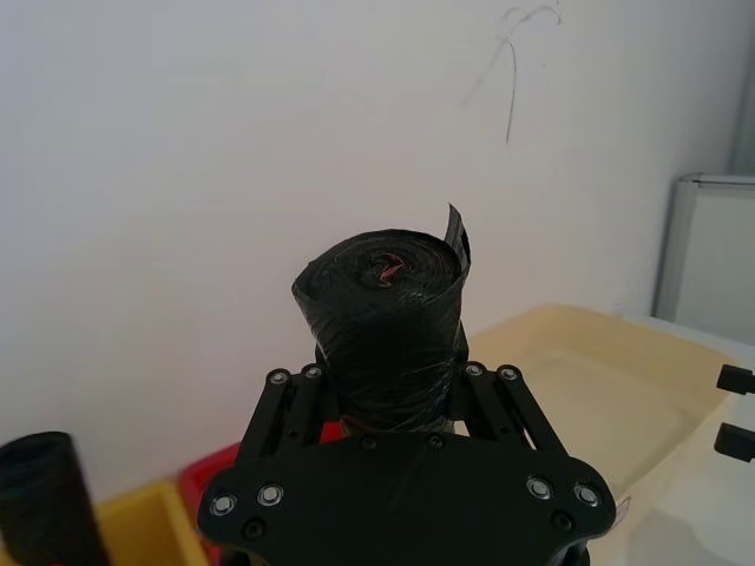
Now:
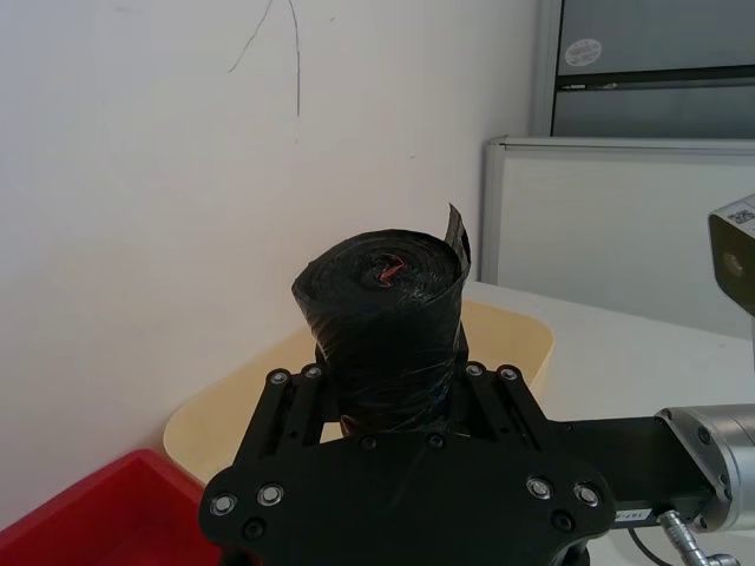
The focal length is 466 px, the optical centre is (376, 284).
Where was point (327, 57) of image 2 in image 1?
[536, 95]
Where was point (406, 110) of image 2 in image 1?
[599, 143]
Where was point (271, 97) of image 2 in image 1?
[488, 128]
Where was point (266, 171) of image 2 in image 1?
[474, 189]
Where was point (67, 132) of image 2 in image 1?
[351, 149]
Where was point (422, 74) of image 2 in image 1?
[619, 110]
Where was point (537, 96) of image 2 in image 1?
[743, 132]
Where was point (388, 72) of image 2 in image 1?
[587, 108]
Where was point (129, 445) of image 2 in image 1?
hidden
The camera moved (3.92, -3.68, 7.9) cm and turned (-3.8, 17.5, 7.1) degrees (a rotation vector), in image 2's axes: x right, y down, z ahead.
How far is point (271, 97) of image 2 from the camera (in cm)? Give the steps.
Same point in image 1: (488, 128)
Lens distortion: small
Corrected for the turn = (488, 128) rotated by (3.8, -17.5, -7.1) degrees = (323, 92)
Shift in x = 323 − 271 = 52 px
Pixels from centre = 323 − 376 = -53 px
Depth = (focal length × move right − pixels from centre × move ahead) / shift = (466 × 3.92 − (-53) × 7.9) / 52 = (1826.72 − (-418.7)) / 52 = 2245.42 / 52 = 43.2 cm
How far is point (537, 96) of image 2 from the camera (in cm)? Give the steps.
Same point in image 1: (743, 132)
Lens distortion: small
Corrected for the turn = (743, 132) rotated by (3.8, -17.5, -7.1) degrees = (539, 94)
Shift in x = 539 − 537 = 2 px, too small to triangulate
Depth by eye ≈ 106.0 cm
